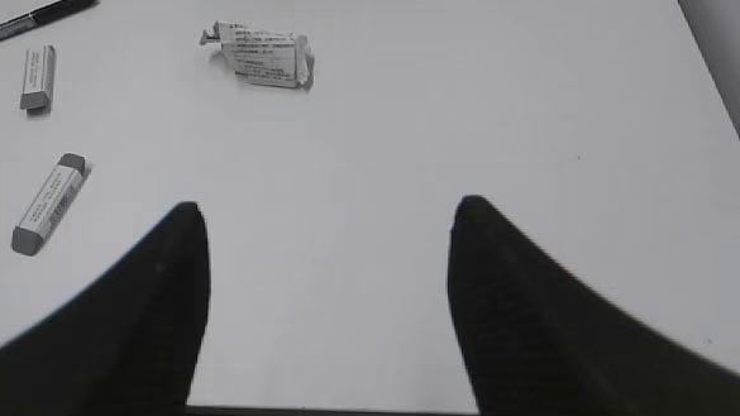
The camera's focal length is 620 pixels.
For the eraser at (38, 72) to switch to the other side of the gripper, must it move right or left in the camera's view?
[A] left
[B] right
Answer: [B]
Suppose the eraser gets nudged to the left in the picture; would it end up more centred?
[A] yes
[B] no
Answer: [B]
